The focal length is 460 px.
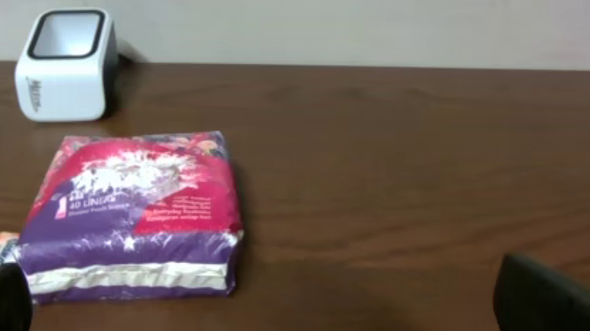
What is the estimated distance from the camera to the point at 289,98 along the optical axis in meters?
0.523

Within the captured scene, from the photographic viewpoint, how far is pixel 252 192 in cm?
38.2

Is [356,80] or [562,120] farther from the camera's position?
[356,80]

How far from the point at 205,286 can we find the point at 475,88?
1.383ft

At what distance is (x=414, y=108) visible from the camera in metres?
0.514

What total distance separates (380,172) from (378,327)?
158 millimetres

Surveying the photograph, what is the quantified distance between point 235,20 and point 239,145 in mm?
210

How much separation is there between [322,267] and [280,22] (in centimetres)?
35.6

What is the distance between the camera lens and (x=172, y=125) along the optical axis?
46.6 cm

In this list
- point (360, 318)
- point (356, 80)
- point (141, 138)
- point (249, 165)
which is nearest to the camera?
point (360, 318)

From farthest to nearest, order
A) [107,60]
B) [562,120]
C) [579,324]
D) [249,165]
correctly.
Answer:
[562,120]
[107,60]
[249,165]
[579,324]

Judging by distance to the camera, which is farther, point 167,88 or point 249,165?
point 167,88

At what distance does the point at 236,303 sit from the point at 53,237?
0.116 metres

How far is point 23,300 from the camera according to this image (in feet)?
0.284

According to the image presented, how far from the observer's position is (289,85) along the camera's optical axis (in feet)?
1.810

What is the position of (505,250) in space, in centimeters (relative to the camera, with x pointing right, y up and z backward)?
(14.6, -5.9, -34.1)

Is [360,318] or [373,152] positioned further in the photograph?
[373,152]

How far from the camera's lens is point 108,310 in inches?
11.07

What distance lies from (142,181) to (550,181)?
13.35 inches

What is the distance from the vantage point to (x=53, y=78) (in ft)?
1.412

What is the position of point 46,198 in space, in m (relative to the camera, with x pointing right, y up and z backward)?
(-0.157, -0.021, -0.279)

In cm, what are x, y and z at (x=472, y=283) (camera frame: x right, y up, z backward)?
(11.5, -7.6, -31.6)

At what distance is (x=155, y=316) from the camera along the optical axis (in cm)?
28.1
